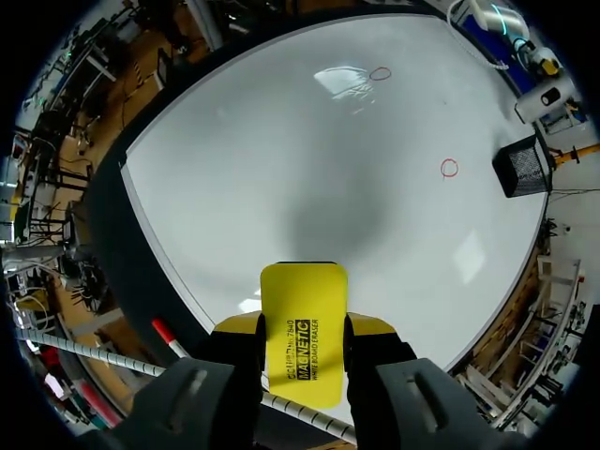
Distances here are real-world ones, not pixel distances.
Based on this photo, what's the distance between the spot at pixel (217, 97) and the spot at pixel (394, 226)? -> 266 millimetres
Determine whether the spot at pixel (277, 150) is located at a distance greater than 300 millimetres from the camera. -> no
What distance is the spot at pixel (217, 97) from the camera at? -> 196 millimetres
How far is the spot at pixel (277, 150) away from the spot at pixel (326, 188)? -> 67 millimetres
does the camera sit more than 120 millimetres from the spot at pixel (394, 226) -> yes
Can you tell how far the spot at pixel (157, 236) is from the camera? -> 195 millimetres
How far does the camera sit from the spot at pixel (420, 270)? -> 195 millimetres
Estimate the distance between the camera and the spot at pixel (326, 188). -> 195 millimetres
